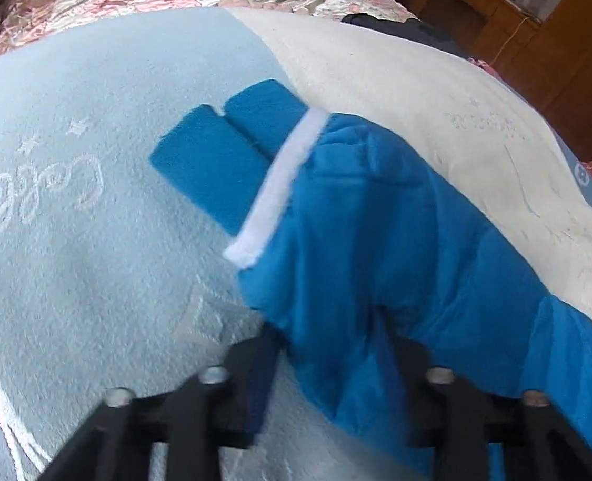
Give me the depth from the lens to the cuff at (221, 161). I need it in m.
0.122 m

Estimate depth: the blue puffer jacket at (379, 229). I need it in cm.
12.1 cm

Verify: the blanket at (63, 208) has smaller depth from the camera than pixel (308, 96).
Yep

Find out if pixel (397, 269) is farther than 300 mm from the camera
Nope

